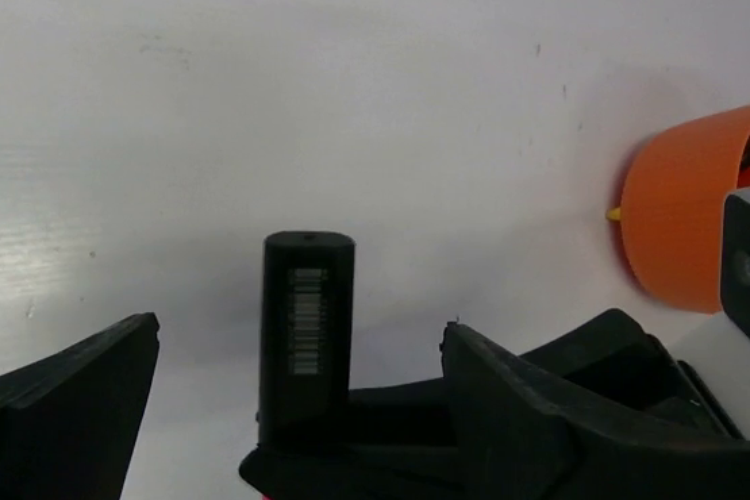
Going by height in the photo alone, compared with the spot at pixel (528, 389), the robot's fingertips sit higher.
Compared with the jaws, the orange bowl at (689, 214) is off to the right.
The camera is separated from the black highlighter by 15 cm.
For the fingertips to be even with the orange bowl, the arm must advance 16 cm.
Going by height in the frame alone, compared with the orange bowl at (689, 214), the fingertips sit lower.
